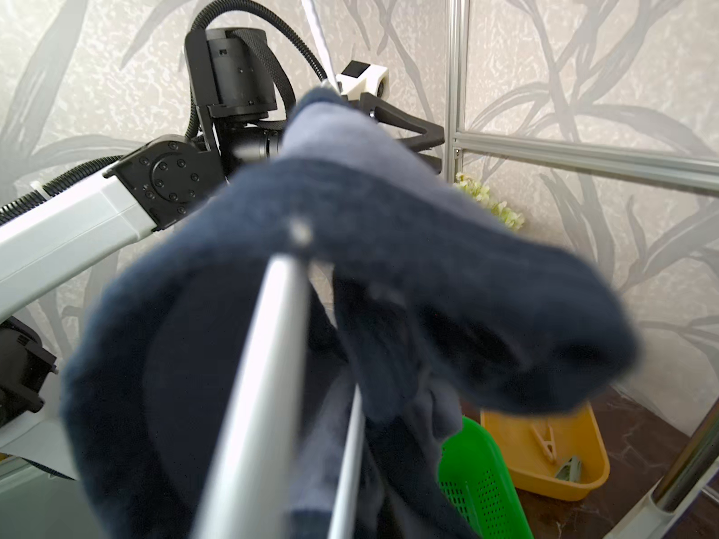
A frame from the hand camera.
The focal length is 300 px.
Taking 300 mm as the threshold, is the spot at pixel (515, 167) beyond it from the camera? Yes
distance from camera to the spot at pixel (613, 282)? Tell me briefly. Looks like 566 mm.
does the spot at pixel (60, 84) exceed 800 mm in distance from the camera No
i need the depth for the spot at pixel (97, 233)
Tell me briefly. Approximately 241 mm.
